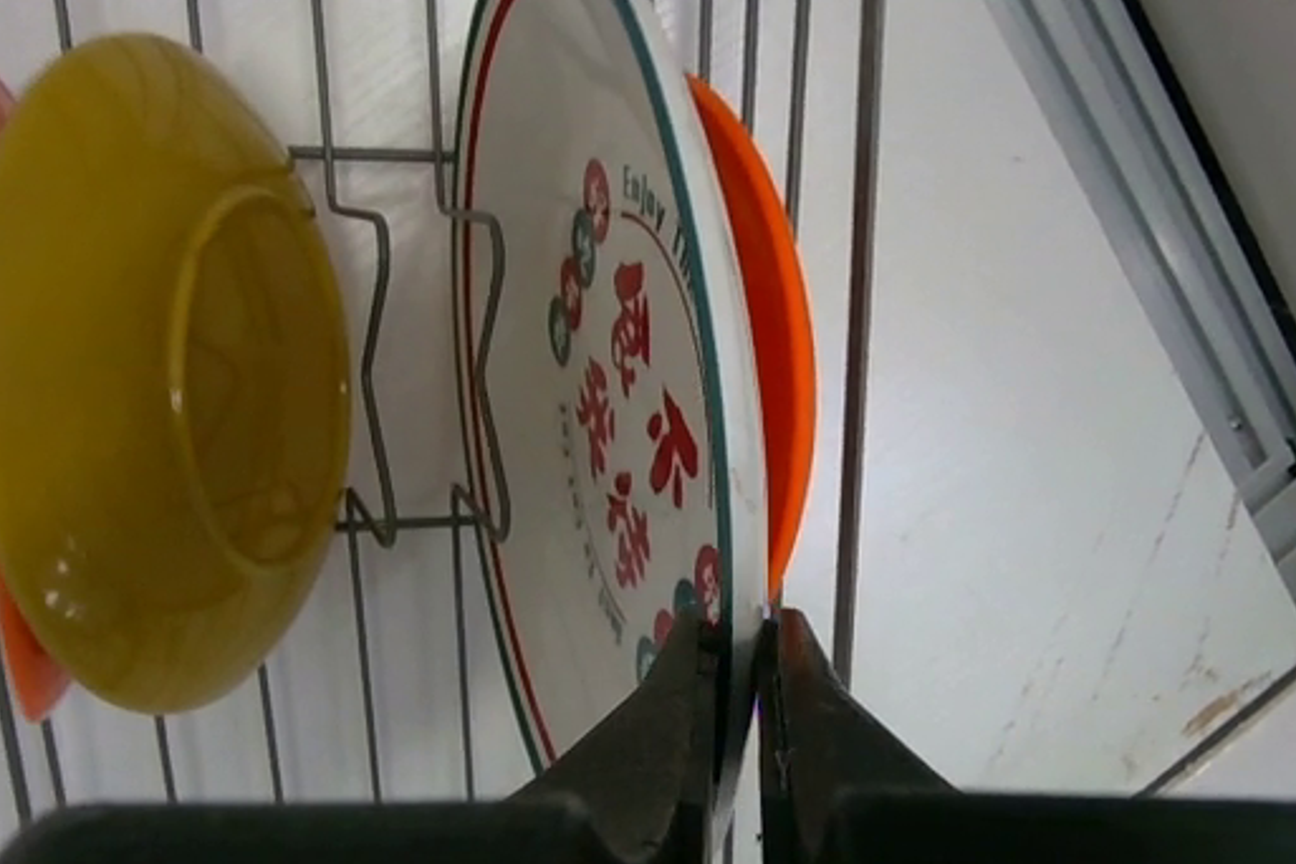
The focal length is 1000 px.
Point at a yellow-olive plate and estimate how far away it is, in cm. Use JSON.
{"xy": [152, 365], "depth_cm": 18.6}
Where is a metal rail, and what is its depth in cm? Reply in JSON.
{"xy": [1163, 266], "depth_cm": 39.7}
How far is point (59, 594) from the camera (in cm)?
17.6
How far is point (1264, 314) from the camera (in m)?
0.434
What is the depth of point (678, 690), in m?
0.108
